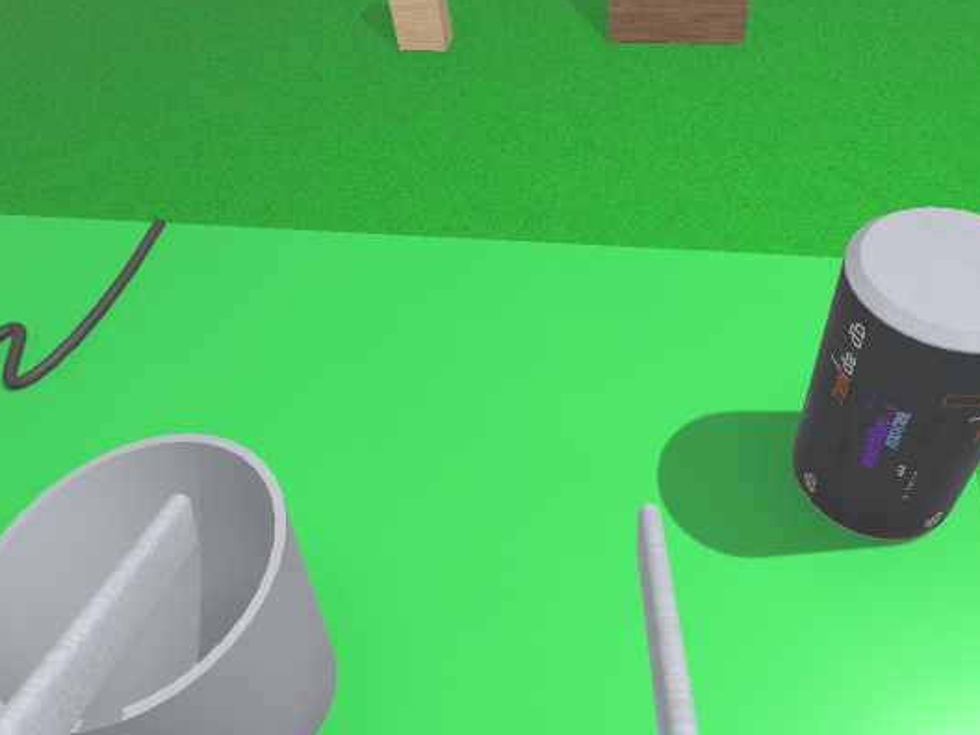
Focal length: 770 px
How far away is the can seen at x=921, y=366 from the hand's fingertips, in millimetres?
169 mm.
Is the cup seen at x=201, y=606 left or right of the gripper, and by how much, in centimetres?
Best guess: 10.7 cm to the left.
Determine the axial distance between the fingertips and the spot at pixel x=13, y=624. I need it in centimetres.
It's 5.4 cm.
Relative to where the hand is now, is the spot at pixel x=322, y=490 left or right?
The answer is left.
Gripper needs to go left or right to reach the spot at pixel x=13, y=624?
Left for the spot at pixel x=13, y=624.
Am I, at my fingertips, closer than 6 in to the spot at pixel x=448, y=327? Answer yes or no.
no
